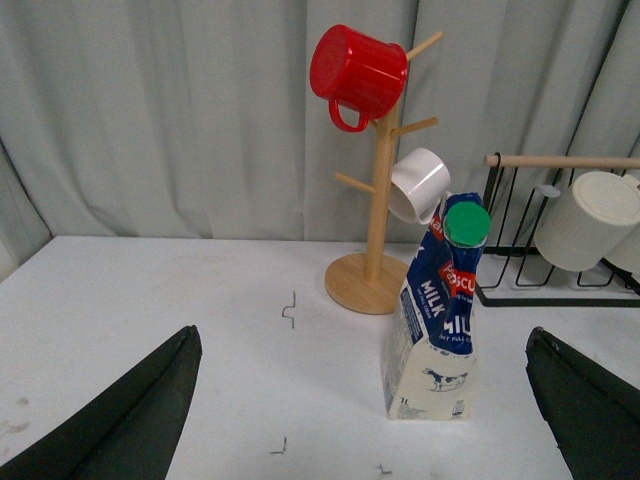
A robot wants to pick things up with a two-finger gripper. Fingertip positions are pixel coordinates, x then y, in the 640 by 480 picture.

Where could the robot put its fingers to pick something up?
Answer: [[410, 249], [503, 233]]

